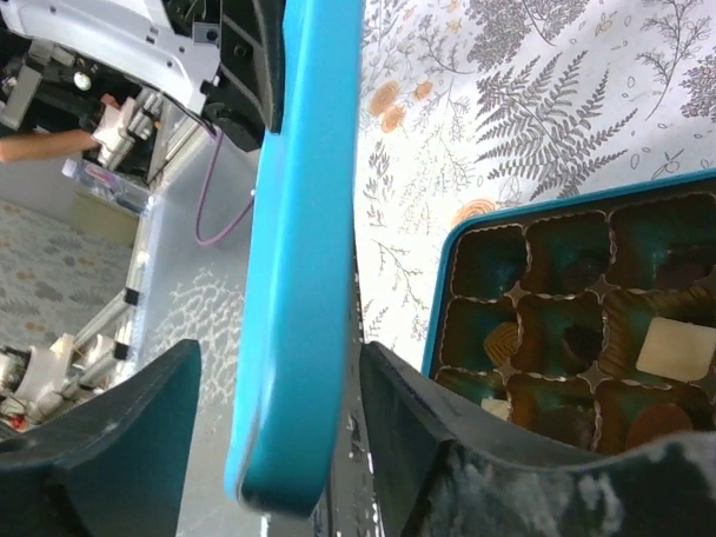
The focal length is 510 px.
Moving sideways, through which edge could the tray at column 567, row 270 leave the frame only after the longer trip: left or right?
left

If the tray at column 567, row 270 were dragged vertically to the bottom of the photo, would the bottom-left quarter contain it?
no

